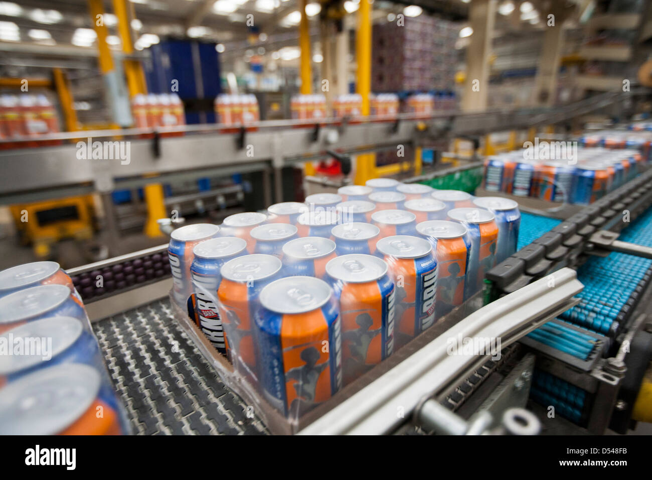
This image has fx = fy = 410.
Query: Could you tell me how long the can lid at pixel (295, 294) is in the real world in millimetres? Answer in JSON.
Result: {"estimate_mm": 60}
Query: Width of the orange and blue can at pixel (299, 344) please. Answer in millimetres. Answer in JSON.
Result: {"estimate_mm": 65}
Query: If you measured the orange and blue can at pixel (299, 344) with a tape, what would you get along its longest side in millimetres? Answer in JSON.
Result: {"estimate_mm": 111}
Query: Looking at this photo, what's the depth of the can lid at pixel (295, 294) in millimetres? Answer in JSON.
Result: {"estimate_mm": 344}
